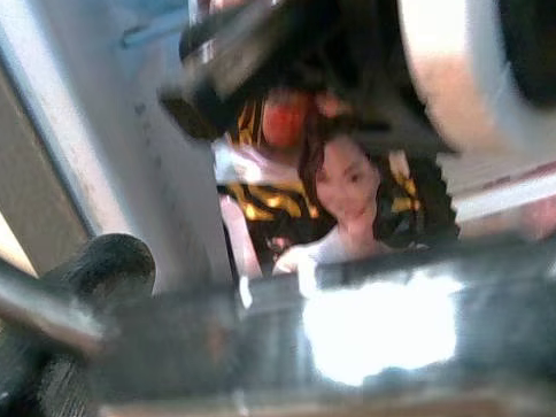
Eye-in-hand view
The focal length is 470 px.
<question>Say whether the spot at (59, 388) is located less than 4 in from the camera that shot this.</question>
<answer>yes</answer>
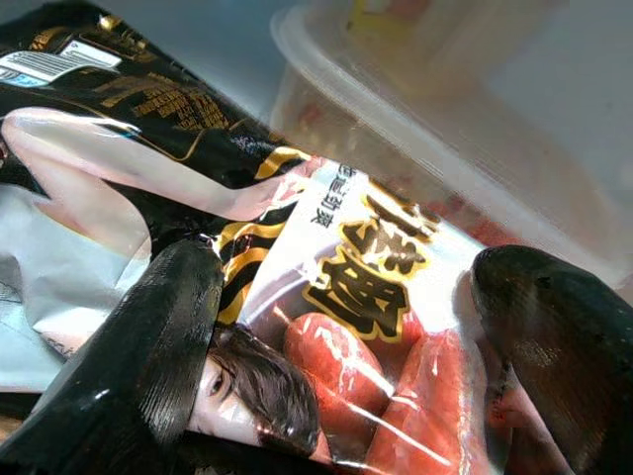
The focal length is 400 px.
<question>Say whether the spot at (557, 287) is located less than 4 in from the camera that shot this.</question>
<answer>yes</answer>
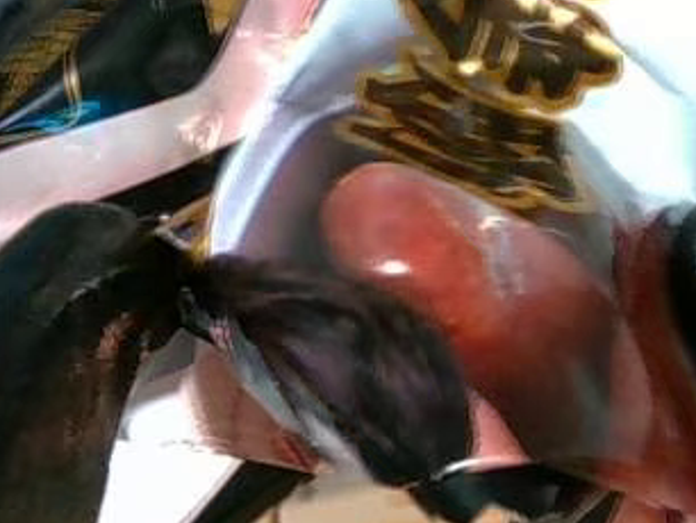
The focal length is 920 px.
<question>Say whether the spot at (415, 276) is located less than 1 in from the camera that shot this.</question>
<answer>no</answer>
